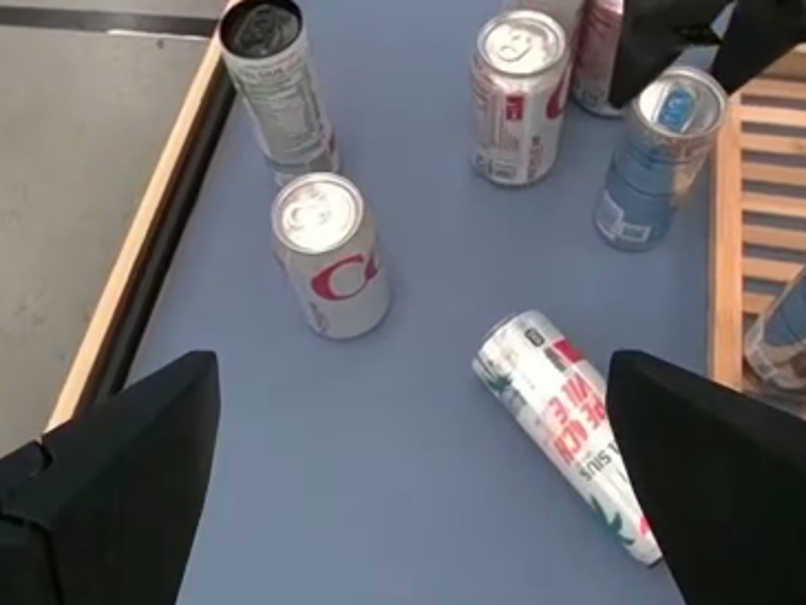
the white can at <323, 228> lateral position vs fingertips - left by 2.5 centimeters
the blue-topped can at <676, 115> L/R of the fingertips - right
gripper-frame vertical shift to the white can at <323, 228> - down by 6.9 centimeters
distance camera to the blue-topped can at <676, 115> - 41.0 centimeters
